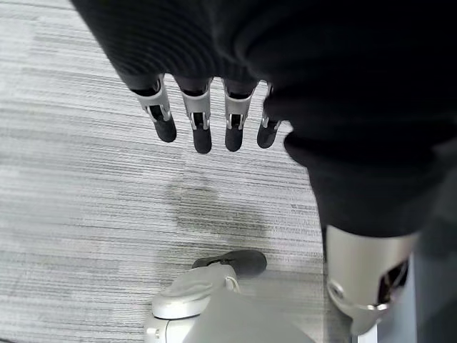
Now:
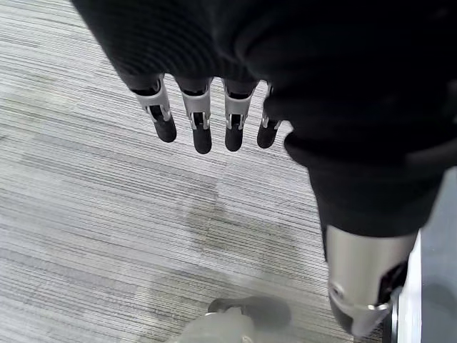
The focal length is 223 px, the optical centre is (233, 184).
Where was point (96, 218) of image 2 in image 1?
[63, 204]
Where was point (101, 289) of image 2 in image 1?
[83, 269]
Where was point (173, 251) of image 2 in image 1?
[150, 224]
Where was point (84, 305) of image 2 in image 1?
[70, 287]
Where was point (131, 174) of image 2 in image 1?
[92, 155]
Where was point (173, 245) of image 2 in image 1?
[148, 218]
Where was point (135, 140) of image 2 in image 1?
[88, 119]
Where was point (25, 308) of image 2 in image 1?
[10, 300]
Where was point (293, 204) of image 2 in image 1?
[259, 163]
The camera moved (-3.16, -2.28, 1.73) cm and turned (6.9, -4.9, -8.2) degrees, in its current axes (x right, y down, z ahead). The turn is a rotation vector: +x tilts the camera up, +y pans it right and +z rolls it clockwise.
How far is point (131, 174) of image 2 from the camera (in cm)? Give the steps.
Match in image 1: (92, 155)
Lens distortion: small
With the camera's turn undone = (92, 155) rotated by (-6.9, 4.9, 8.2) degrees = (122, 165)
Disparity in x = 122 - 131 = -9 px, too small to triangulate
Depth ≈ 56.2 cm
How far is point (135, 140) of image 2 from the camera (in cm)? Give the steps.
Match in image 1: (88, 119)
Lens distortion: small
With the camera's turn undone = (88, 119) rotated by (-6.9, 4.9, 8.2) degrees = (126, 133)
Disparity in x = 126 - 135 = -9 px, too small to triangulate
Depth ≈ 59.1 cm
